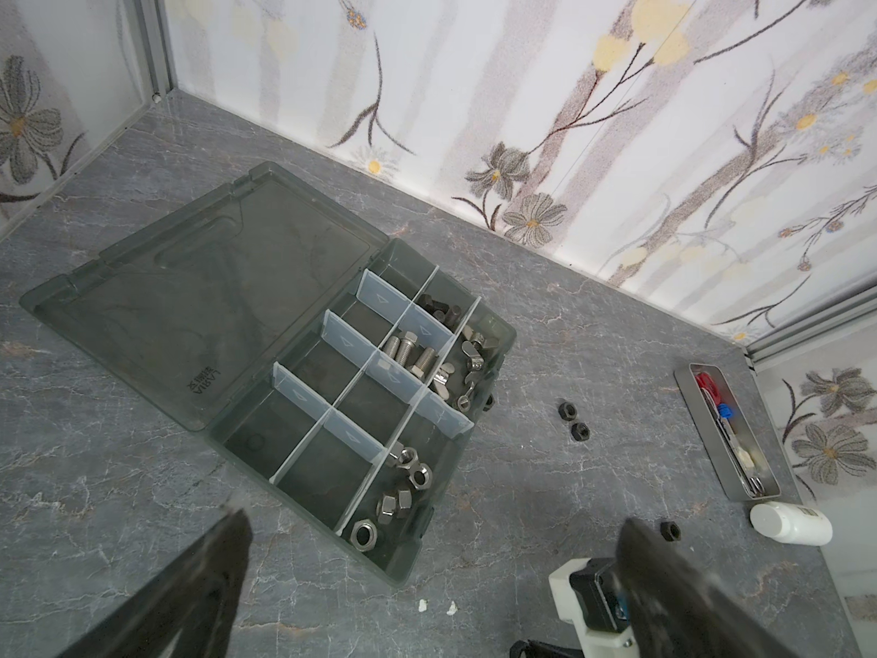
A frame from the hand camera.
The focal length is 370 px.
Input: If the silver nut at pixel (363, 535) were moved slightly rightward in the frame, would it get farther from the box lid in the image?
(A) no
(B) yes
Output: B
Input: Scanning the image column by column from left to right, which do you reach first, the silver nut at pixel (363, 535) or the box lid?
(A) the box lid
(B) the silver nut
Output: A
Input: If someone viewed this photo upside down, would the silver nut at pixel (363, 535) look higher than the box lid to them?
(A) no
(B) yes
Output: B
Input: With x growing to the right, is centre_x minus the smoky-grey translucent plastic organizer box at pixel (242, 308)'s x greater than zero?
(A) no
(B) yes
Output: B
